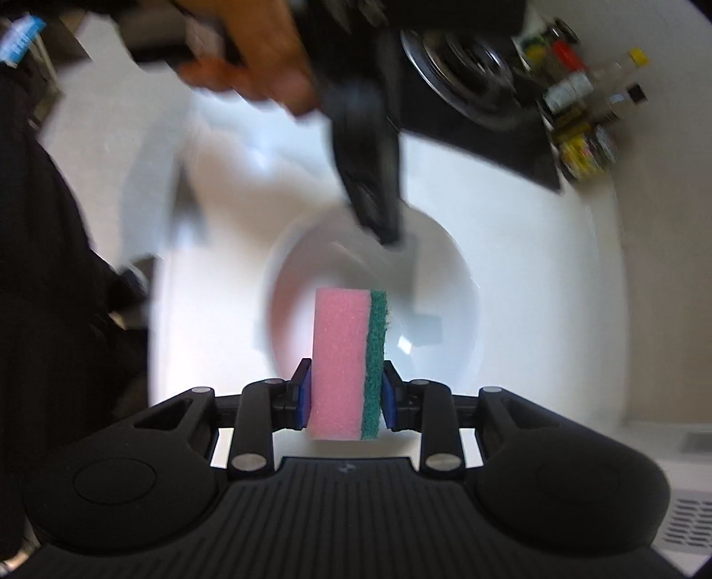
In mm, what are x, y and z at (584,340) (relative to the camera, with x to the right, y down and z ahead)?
(355, 79, 395)

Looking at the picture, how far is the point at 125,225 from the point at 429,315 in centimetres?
100.3

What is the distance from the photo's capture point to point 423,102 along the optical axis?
1.084ft

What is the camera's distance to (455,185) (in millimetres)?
333

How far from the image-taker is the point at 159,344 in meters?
0.212

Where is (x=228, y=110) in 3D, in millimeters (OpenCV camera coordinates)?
(-102, -156, 252)

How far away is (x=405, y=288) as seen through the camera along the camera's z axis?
0.905 feet

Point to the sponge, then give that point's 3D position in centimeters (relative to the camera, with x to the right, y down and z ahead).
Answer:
[347,361], at (0.1, 2.6, 11.6)

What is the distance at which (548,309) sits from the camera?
367mm

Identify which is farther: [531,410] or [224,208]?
[224,208]

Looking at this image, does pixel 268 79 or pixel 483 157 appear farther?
pixel 483 157

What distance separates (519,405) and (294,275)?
0.646 feet

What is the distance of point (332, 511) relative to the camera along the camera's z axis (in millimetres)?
45

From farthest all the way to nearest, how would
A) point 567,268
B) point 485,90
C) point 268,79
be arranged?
point 567,268, point 485,90, point 268,79

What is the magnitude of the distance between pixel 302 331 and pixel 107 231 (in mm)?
963

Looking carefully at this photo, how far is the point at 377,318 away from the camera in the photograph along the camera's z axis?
0.120m

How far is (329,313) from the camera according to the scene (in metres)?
0.119

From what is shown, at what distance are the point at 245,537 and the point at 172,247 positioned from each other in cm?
22.8
